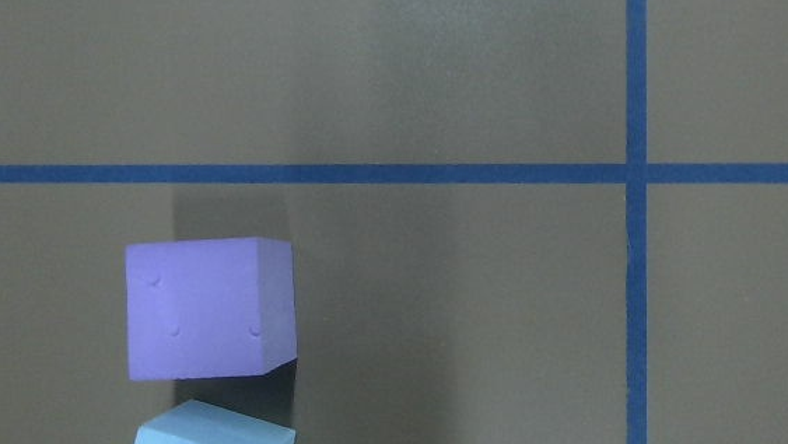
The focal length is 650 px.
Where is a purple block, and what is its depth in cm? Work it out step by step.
Pixel: (210, 303)
Opposite edges: (127, 312), (292, 304)
Span in the image = sqrt((292 - 127)**2 + (312 - 304)**2) = 165 px
Actual span ~ 7.9 cm
Distance from the camera = focal length * actual span / span in the image = 650 * 7.9 / 165 = 31.1 cm
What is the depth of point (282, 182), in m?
0.351
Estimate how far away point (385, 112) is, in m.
0.348
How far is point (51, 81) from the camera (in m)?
0.365
